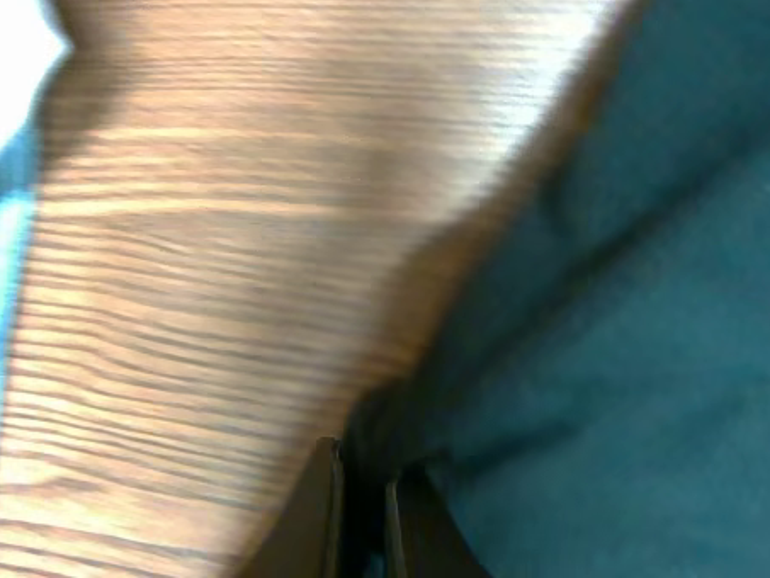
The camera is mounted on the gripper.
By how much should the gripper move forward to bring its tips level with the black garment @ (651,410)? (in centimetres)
3.5 cm

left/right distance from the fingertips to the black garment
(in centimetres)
right by 6.9 cm

